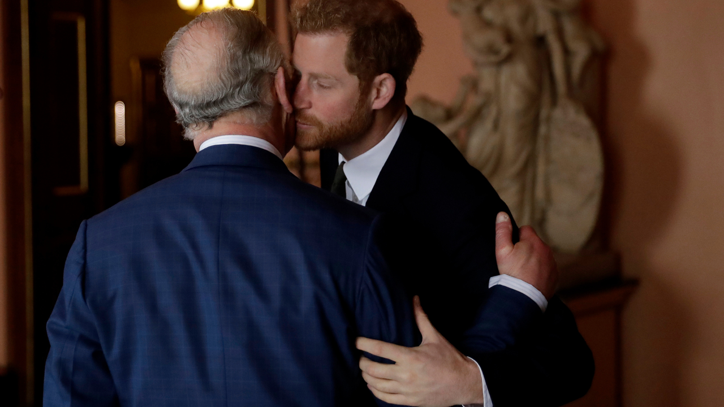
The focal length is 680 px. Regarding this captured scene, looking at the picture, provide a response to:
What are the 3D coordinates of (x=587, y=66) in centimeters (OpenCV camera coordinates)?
(147, -89, 441)

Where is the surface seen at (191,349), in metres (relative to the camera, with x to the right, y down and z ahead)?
(-0.31, 0.26, 1.23)

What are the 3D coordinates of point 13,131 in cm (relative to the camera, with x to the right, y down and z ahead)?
(-213, -44, 414)

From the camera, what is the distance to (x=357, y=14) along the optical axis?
174cm

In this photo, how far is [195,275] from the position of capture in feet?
4.02

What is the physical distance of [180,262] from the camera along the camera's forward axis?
48.4 inches

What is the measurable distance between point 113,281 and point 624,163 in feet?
14.0

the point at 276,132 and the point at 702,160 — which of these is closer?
the point at 276,132

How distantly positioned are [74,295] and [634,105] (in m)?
4.30

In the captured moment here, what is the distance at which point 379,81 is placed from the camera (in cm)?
175

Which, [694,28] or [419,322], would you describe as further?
[694,28]

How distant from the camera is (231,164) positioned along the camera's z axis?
1.26m

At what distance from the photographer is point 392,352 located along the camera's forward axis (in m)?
1.26

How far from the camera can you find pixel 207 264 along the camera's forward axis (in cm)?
122

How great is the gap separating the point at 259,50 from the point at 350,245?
41cm

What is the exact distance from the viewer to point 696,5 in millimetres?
4379

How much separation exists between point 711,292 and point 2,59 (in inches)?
184

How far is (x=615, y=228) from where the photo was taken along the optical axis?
4902 mm

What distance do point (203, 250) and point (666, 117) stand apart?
4.12 meters

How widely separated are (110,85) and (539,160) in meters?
3.23
